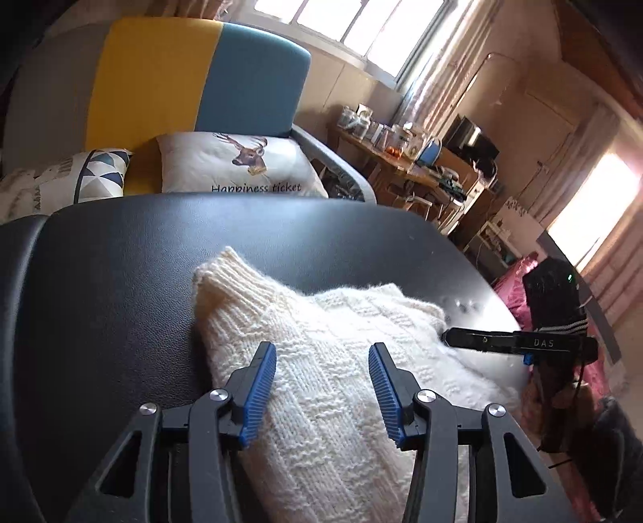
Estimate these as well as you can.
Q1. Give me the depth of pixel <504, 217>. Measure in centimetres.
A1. 211.2

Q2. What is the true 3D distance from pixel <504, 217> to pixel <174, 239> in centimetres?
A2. 296.6

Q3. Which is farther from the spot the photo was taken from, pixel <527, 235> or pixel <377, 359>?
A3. pixel <527, 235>

